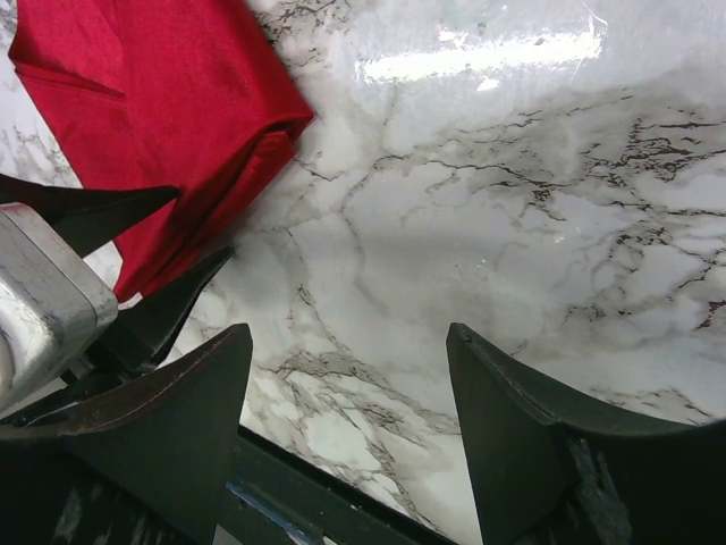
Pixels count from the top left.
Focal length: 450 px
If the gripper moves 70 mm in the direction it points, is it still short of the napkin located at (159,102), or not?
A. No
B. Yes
B
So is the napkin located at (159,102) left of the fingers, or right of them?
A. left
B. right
A
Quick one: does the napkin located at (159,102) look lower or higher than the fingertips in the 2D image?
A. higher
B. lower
A
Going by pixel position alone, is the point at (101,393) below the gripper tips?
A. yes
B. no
A
